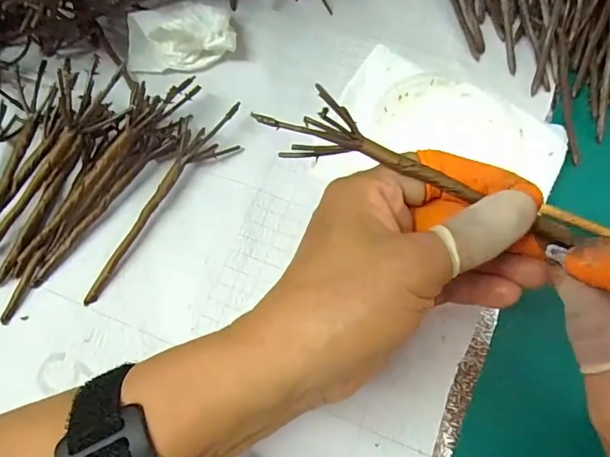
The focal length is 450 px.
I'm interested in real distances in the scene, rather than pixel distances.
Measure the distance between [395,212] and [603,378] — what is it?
95mm

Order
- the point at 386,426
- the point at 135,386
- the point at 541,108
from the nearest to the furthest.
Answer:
1. the point at 135,386
2. the point at 386,426
3. the point at 541,108

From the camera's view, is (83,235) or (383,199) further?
(83,235)

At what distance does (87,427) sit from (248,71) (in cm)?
23.1

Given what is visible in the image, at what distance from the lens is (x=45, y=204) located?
25.3 centimetres

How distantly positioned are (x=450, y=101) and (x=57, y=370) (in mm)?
279

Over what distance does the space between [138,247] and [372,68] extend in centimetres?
18.8

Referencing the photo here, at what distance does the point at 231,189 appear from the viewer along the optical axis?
0.878ft

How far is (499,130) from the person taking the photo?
0.922 feet

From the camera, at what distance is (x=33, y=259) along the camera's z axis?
0.248 m

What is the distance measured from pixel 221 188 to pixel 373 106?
11.1 centimetres

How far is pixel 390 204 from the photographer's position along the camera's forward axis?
179mm

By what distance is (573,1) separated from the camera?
0.296m

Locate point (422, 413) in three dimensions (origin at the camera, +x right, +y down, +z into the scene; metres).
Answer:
(0.058, 0.092, 0.225)

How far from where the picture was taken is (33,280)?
0.249 meters

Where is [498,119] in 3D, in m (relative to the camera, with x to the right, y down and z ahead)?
(0.122, -0.069, 0.285)

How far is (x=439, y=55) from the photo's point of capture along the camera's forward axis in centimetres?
30.2

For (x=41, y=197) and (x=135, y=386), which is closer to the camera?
(x=135, y=386)

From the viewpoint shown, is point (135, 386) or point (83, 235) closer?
point (135, 386)

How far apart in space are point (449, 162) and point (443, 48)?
0.516ft

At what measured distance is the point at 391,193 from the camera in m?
0.180

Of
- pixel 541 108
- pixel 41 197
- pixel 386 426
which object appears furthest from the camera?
pixel 541 108

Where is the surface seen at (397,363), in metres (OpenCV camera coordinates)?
(0.049, 0.072, 0.239)
